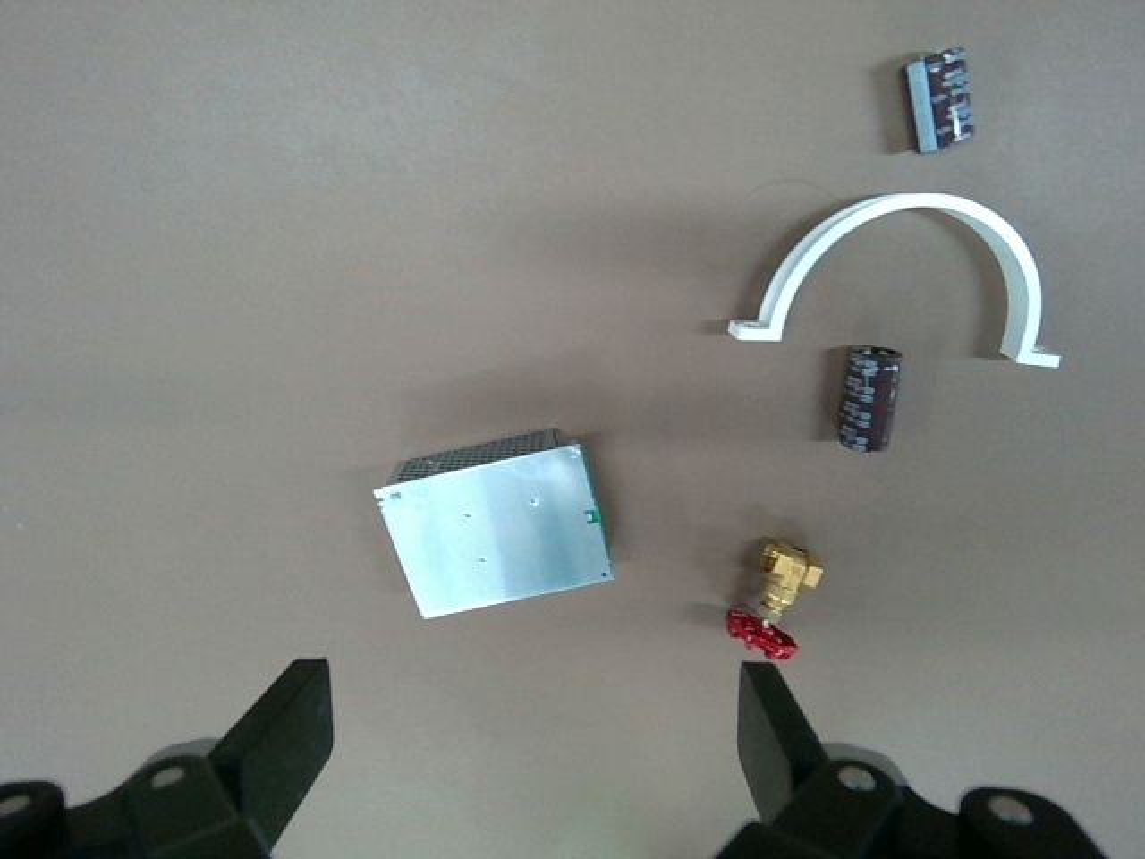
With axes x right, y down, z forward, give the vector in millimetres that goes from the camera to the white curved bracket.
(256, -97, 398)
x, y, z in millimetres of the dark cylindrical capacitor relative to the camera (x right, y down, z forward)?
(177, -43, 416)
